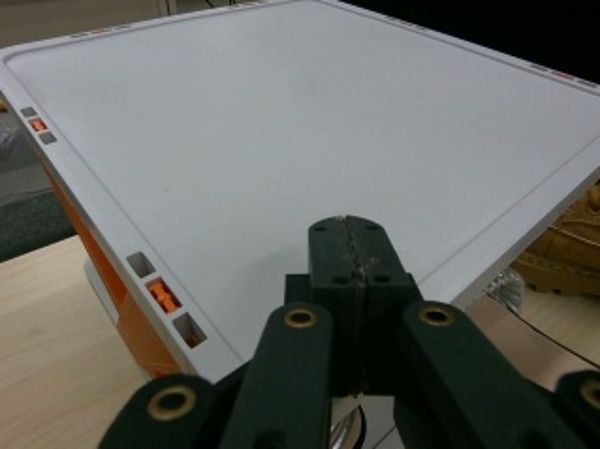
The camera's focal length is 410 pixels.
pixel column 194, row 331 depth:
3.9 in
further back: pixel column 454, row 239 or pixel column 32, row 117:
Pixel column 32, row 117
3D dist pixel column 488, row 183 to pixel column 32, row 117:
7.1 in
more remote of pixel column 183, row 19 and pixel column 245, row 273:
Pixel column 183, row 19
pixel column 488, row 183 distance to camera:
5.7 in
